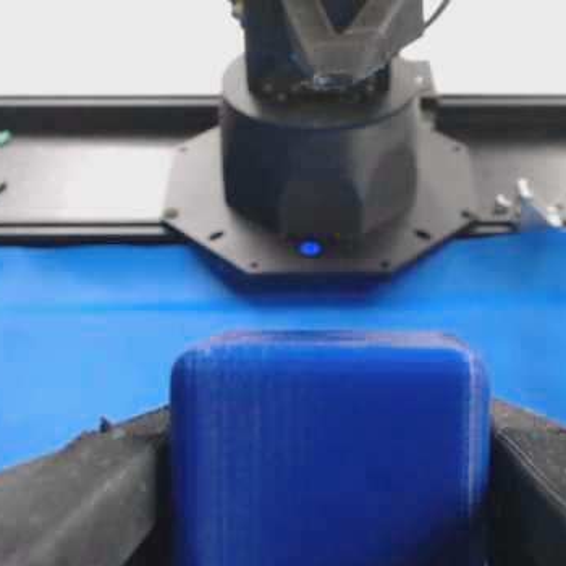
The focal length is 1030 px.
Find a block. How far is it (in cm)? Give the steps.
Position in the image: (329, 494)
Opposite edges: (171, 494), (484, 499)
Size in the image = √((484 − 171)² + (499 − 494)²) = 313 px
Physical size ≈ 4.2 cm
Depth = focal length × physical size / size in the image = 1030 × 4.2 / 313 = 13.8 cm
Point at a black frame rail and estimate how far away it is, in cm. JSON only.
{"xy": [16, 118], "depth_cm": 76.9}
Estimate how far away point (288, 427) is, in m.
0.135
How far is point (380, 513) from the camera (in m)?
0.136
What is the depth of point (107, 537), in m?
0.123
